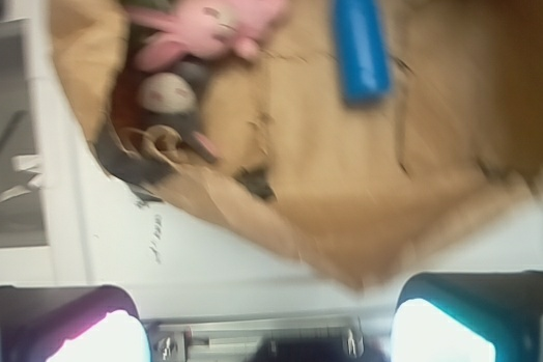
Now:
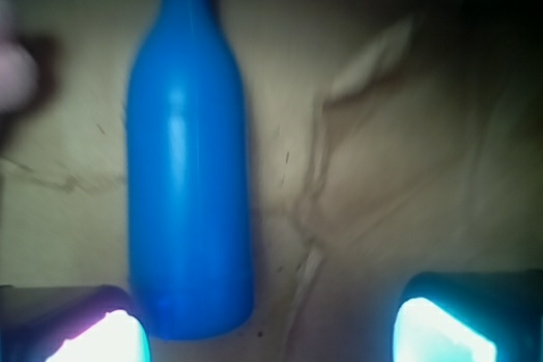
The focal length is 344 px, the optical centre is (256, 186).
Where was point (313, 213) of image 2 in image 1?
[405, 49]
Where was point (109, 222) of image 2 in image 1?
[320, 68]
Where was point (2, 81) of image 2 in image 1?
[277, 12]
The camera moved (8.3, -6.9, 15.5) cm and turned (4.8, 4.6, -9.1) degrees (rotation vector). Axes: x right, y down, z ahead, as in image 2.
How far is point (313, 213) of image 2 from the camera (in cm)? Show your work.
Same point in image 1: (405, 49)
Lens distortion: small
With the camera's turn undone = (405, 49) rotated by (-4.8, -4.6, 9.1) degrees = (386, 106)
Parallax in y = 106 - 213 = -107 px
Pixels from centre = 106 - 186 = -80 px
Depth = (focal length · move down - pixels from centre · move ahead) / parallax = (344 · (-6.9) - (-80) · 15.5) / (-107) = (-2373.6 - (-1240)) / (-107) = -1133.6 / (-107) = 10.6 cm
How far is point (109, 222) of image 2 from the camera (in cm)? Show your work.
Same point in image 1: (320, 68)
Lens distortion: small
With the camera's turn undone = (320, 68) rotated by (-4.8, -4.6, 9.1) degrees = (306, 110)
Parallax in x = 306 - 109 = 197 px
Pixels from centre = 306 - 256 = 50 px
Depth = (focal length · move right - pixels from centre · move ahead) / parallax = (344 · 8.3 - 50 · 15.5) / 197 = (2855.2 - 775) / 197 = 2080.2 / 197 = 10.6 cm
